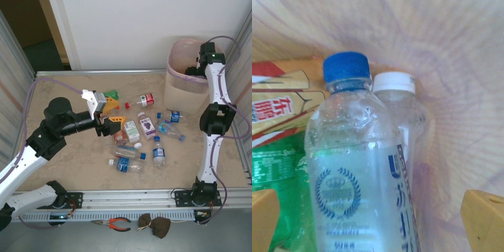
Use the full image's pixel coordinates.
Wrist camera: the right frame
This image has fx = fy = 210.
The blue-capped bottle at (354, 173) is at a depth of 112 mm.
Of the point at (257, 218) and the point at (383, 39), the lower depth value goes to the point at (257, 218).
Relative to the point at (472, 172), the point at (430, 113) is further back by 87 mm.
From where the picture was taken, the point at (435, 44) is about 116 mm away.
